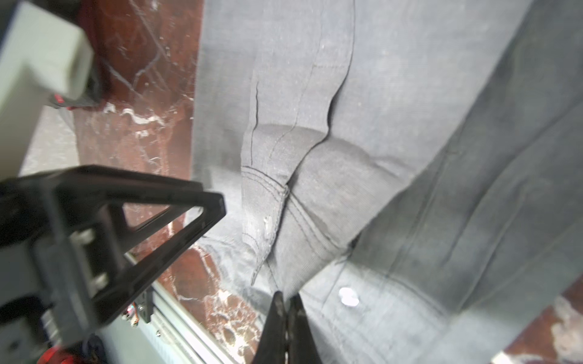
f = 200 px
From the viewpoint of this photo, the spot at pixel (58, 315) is 8.4 centimeters away.
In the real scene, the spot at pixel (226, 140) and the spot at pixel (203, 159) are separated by 3.7 centimeters, point to point.
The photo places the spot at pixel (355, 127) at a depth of 10.7 centimeters.
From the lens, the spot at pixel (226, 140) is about 17.5 centimeters away.
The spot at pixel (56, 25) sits 9.8 centimeters from the camera.
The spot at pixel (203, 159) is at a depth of 19.6 centimeters.
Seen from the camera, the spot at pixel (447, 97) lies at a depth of 8.5 centimeters.
